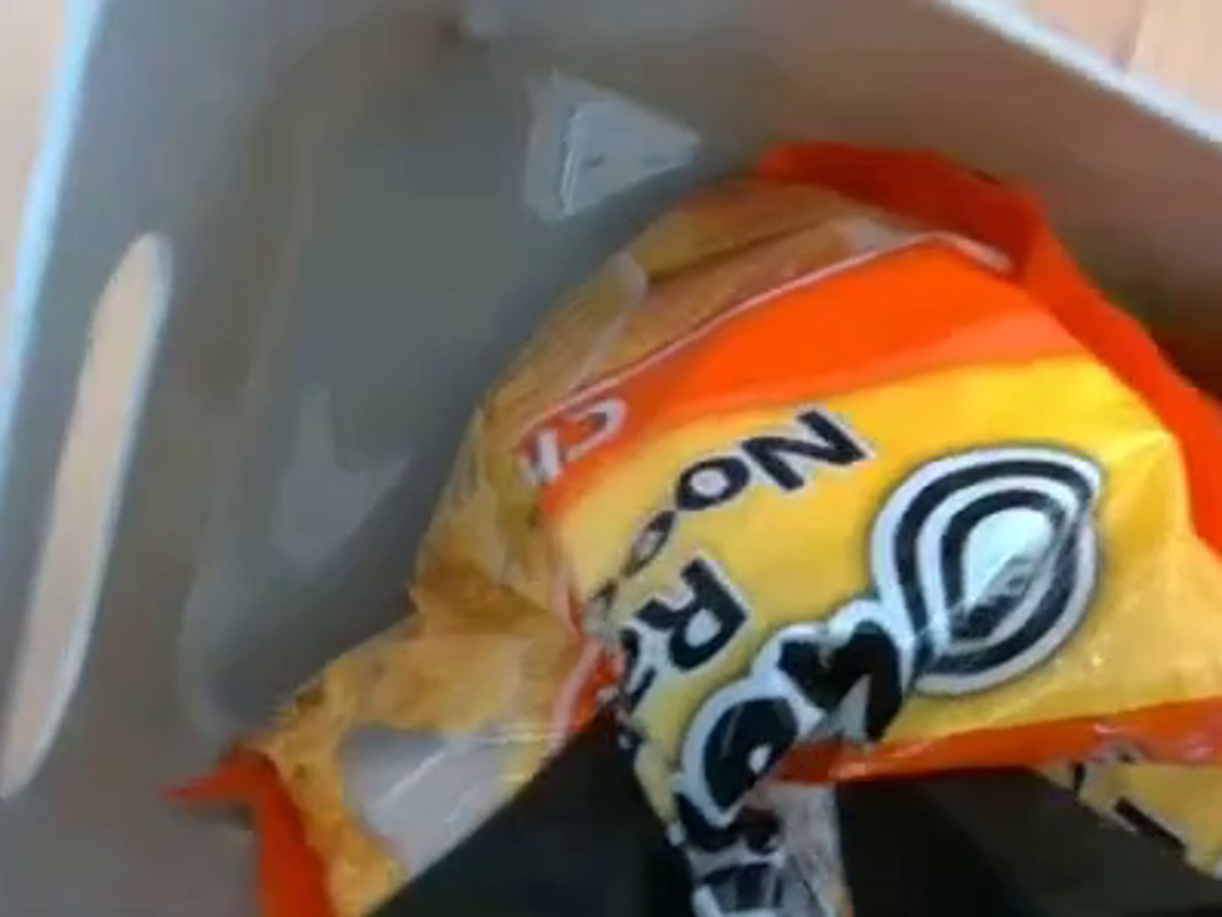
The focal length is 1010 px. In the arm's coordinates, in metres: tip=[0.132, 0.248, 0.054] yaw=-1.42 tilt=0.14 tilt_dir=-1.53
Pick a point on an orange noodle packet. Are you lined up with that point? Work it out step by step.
Orange noodle packet: at (903, 610)
Going straight down, the gripper lands at: (751, 718)
Error right in the image ≈ 0.004 m
Error up in the image ≈ 0.027 m
Image right, in the arm's axes = (cos(yaw), sin(yaw)) = (cos(-1.42), sin(-1.42)) = (0.150, -0.989)
Image up, in the arm's axes = (-sin(yaw), cos(yaw)) = (0.989, 0.150)
Move = error right × image right + error up × image up = 0.004 × (0.150, -0.989) + 0.027 × (0.989, 0.150) = (0.027, 0.000) m
Goal = tip + move = (0.132, 0.248) + (0.027, 0.000) = (0.159, 0.248) m
Length of the move = √(0.027² + 0.000²) = 0.027 m
Lined up (within 0.02 m)? 0.027 ≥ 0.02, so no
